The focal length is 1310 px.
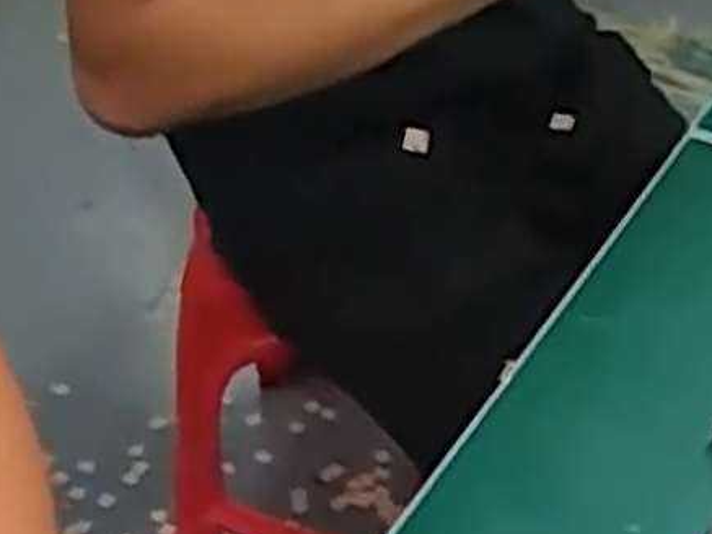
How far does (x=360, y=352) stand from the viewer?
0.88 metres

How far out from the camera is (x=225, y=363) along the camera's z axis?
1055mm

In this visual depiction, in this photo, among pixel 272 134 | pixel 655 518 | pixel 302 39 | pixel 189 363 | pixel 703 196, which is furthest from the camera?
pixel 189 363

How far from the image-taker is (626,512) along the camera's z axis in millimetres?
433

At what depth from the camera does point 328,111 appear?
829 mm

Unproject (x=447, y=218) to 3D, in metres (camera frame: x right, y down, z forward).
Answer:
(0.060, -0.031, 0.862)

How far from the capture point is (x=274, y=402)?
144.5 cm

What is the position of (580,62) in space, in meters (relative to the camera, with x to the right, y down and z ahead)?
(0.162, -0.147, 0.951)

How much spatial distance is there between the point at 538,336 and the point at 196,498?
735mm

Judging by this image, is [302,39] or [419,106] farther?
[419,106]

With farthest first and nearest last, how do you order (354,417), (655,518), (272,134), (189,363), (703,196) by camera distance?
(354,417) → (189,363) → (272,134) → (703,196) → (655,518)

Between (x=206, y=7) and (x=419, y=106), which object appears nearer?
(x=206, y=7)

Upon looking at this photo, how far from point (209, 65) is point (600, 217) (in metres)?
0.31

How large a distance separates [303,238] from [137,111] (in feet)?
0.51

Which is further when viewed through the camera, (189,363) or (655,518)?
(189,363)

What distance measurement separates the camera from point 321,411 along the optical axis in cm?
142.1

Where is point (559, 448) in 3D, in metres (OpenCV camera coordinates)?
(0.072, 0.064, 0.456)

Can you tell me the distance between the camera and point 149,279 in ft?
5.37

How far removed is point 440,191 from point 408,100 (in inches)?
2.51

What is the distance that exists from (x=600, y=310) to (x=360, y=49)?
9.56 inches

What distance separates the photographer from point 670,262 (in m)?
0.54

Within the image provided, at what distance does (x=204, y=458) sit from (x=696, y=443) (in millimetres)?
729

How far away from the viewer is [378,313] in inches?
33.58
